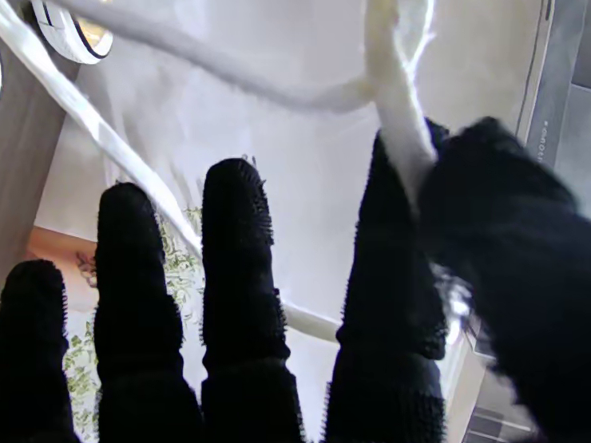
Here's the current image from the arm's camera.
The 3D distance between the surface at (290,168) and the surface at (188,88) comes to 15.6 cm.
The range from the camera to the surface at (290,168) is 54.5 cm.
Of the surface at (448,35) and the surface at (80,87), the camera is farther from the surface at (448,35).
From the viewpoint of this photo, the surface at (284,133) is 54.0 cm away.
